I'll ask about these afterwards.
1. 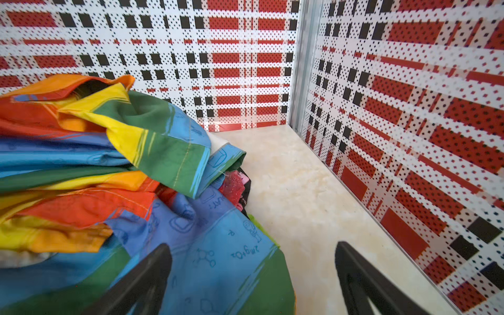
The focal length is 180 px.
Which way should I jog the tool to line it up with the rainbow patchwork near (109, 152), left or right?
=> I'm going with left.
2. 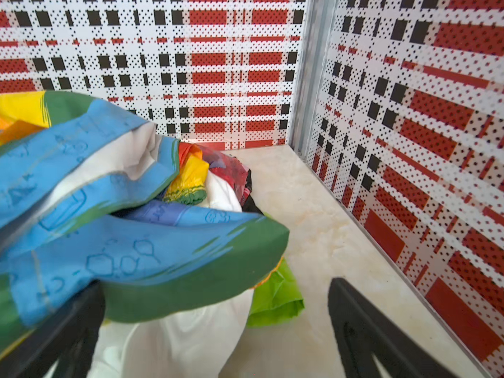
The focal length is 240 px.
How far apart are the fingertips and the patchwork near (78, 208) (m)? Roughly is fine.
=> Something like 0.09 m.
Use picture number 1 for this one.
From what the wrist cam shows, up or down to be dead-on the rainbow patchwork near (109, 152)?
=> Shift up, then it points at the rainbow patchwork near (109, 152).
